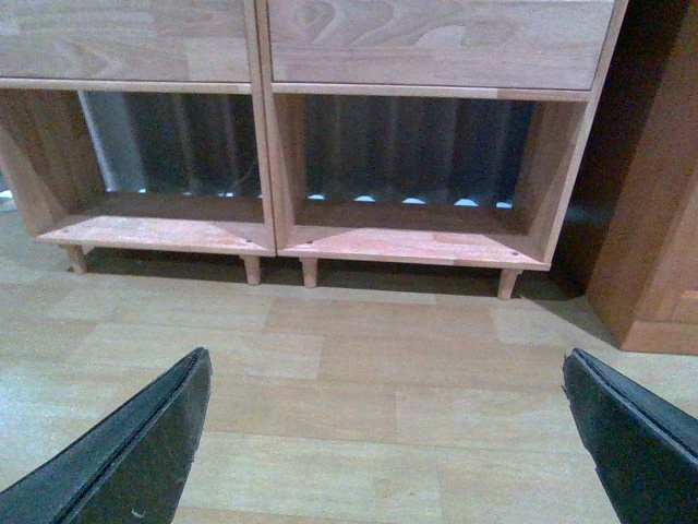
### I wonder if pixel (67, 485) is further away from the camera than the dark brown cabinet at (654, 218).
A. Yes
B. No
B

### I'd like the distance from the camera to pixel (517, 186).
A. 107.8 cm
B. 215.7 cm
A

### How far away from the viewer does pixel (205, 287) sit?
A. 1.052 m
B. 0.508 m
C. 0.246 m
A

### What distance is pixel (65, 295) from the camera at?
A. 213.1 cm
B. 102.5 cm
B

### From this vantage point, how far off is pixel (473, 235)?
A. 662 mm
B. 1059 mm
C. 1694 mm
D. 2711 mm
B

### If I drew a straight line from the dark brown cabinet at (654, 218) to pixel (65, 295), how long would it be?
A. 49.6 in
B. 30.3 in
A

